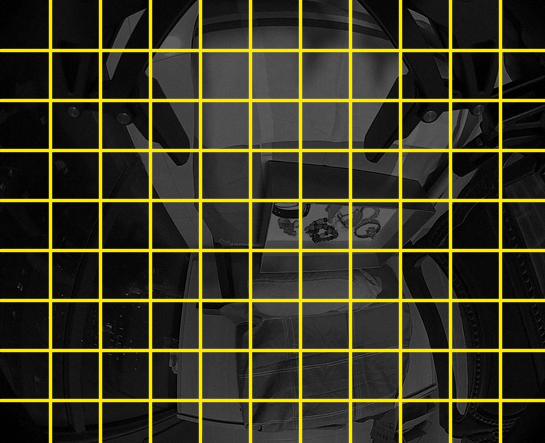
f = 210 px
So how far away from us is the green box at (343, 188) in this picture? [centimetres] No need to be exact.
26

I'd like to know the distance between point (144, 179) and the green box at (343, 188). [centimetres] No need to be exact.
85

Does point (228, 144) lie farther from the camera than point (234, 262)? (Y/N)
N

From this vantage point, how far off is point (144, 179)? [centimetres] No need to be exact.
78

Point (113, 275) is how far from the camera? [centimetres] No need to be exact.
58

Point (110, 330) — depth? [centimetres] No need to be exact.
50

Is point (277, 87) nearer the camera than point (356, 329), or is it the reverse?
point (277, 87)

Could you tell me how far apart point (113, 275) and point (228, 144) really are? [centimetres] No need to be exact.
70

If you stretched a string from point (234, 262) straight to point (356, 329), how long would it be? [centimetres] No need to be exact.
80

